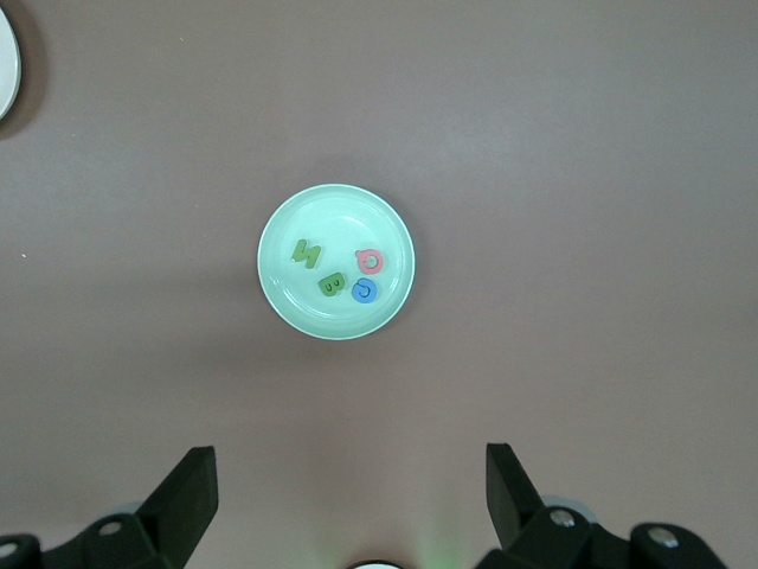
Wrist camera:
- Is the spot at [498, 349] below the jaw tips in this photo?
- No.
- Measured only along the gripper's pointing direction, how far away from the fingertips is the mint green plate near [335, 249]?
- About 44.2 cm.
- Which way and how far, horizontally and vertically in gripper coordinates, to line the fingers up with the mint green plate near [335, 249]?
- 4.4 cm to the left, 5.7 cm up.
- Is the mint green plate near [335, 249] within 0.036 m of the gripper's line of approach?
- No.
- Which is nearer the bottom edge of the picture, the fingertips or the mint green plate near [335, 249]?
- The fingertips.
